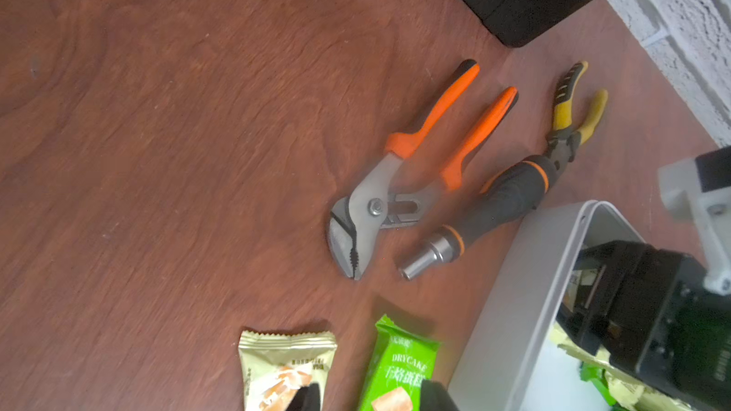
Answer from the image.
- end effector tip to the black screwdriver handle located at 502,203 distance: 6.8 inches
- the green packet located at 387,388 offset from the fingertips along pointing direction: 2.4 inches
- fingertip plane to the pale packet located at 273,374: 1.9 inches
- the pale packet located at 273,374 L-R distance from jaws: left: 2.1 inches
- side offset from the gripper to the green packet located at 387,388: right: 0.3 inches
